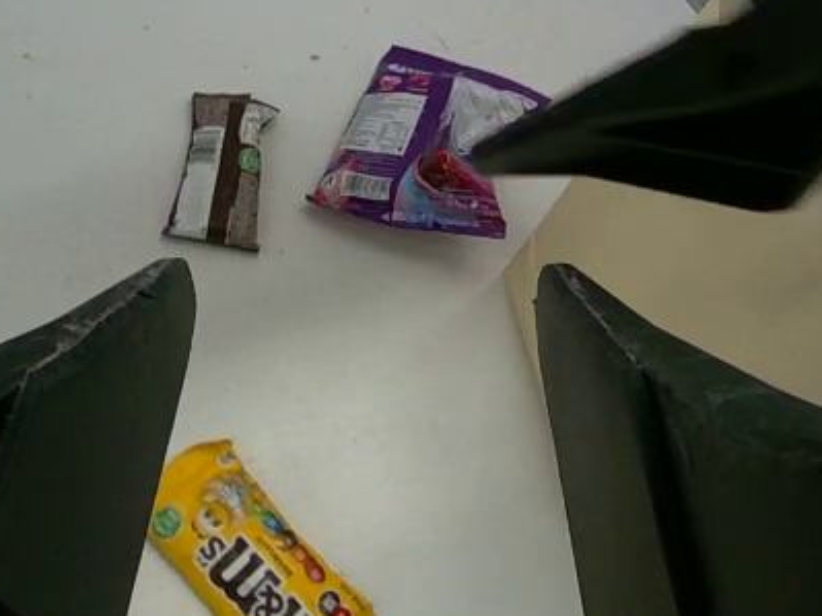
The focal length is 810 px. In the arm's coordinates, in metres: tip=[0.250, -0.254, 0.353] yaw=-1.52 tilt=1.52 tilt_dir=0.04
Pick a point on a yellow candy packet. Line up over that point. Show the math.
Yellow candy packet: pixel (289, 608)
Going straight down, the gripper lands at: (203, 592)
Offset right in the image ≈ 0.043 m
Offset up in the image ≈ -0.007 m
Image right, in the arm's axes = (cos(yaw), sin(yaw)) = (cos(-1.52), sin(-1.52)) = (0.051, -0.999)
Image up, in the arm's axes = (-sin(yaw), cos(yaw)) = (0.999, 0.051)
Move = offset right × image right + offset up × image up = 0.043 × (0.051, -0.999) + (-0.007) × (0.999, 0.051) = (-0.005, -0.043) m
New position = tip + move = (0.250, -0.254) + (-0.005, -0.043) = (0.245, -0.297) m
Distance to move = √((-0.005)² + (-0.043)²) = 0.043 m
Already lined up (within 0.02 m)? 0.043 ≥ 0.02, so no
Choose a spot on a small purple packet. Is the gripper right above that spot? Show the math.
Small purple packet: pixel (398, 172)
Going straight down, the gripper lands at: (203, 592)
Offset right in the image ≈ 0.090 m
Offset up in the image ≈ 0.255 m
Image right, in the arm's axes = (cos(yaw), sin(yaw)) = (cos(-1.52), sin(-1.52)) = (0.051, -0.999)
Image up, in the arm's axes = (-sin(yaw), cos(yaw)) = (0.999, 0.051)
Move = offset right × image right + offset up × image up = 0.090 × (0.051, -0.999) + 0.255 × (0.999, 0.051) = (0.259, -0.077) m
New position = tip + move = (0.250, -0.254) + (0.259, -0.077) = (0.509, -0.331) m
Distance to move = √(0.259² + (-0.077)²) = 0.270 m
Lined up (within 0.02 m)? 0.270 ≥ 0.02, so no
